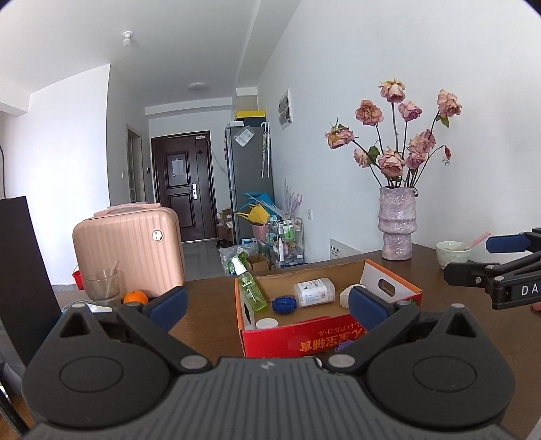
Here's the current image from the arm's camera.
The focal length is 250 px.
The straight-line distance between the surface at (194, 316) and the surface at (267, 91) is 10.2 feet.
The distance of the surface at (77, 284) from the surface at (124, 130) is about 7.0 feet.
As the crow flies, the surface at (313, 169) to the surface at (92, 157) is 7.8 feet.
The surface at (313, 169) sits 6.5 feet from the camera.
Relative to the camera, the surface at (77, 284) sits at a depth of 7.2 feet.
